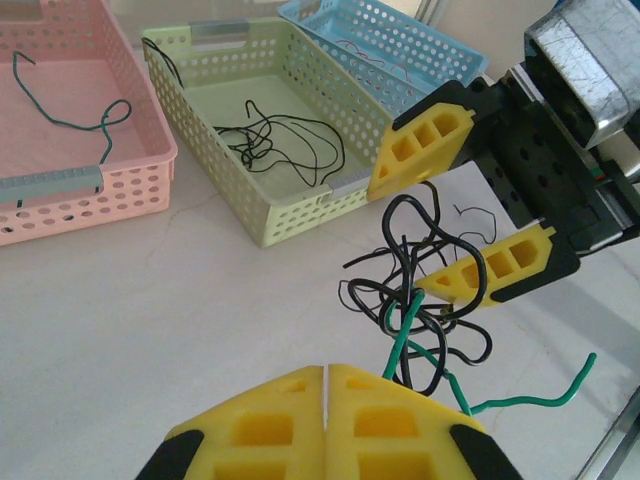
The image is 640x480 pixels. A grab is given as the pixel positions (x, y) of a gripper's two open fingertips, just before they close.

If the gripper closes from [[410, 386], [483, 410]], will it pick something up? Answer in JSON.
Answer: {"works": true}

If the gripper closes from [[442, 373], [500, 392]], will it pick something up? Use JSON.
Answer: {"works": false, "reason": "finger_hits_object"}

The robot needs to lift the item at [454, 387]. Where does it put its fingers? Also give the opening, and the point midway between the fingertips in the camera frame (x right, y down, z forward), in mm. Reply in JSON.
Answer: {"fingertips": [[414, 362], [484, 426]], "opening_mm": 76, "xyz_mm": [111, 133, 338]}

